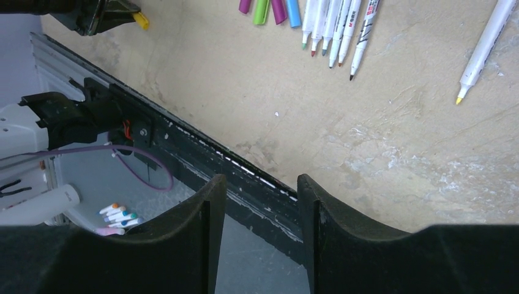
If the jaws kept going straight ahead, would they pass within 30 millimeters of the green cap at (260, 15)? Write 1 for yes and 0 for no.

1

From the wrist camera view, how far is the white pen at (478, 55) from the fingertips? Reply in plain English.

Distance from the fingertips to the white pen at (478, 55): 235 millimeters.

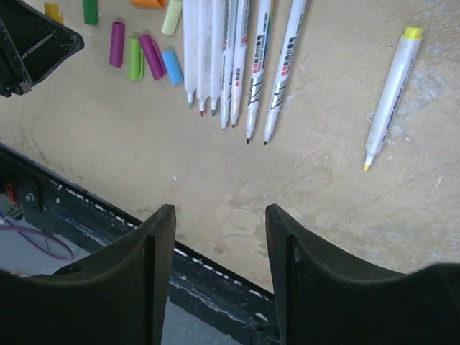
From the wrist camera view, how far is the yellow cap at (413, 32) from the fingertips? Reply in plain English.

Distance from the fingertips to the yellow cap at (413, 32): 177 millimeters.

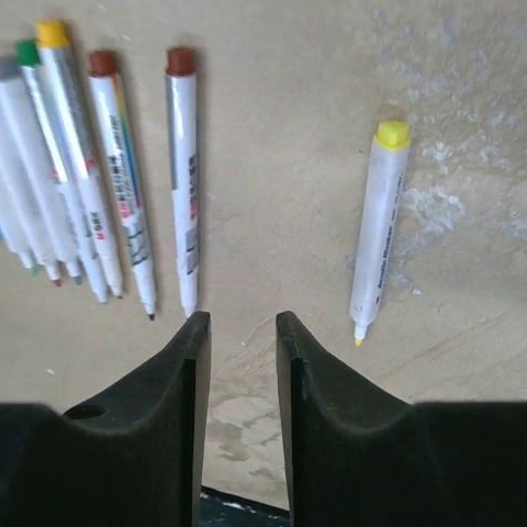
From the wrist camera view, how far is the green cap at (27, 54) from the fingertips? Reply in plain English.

Distance from the fingertips to the green cap at (27, 54): 124 millimeters.

